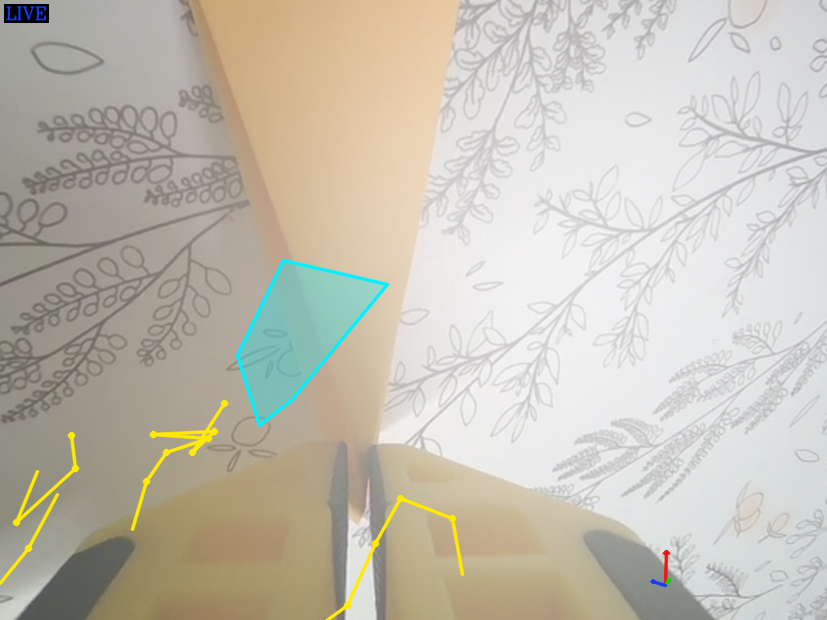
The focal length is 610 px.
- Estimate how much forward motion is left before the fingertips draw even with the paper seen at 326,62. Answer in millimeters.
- 10 millimeters
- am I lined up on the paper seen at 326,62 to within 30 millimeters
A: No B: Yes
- A: No
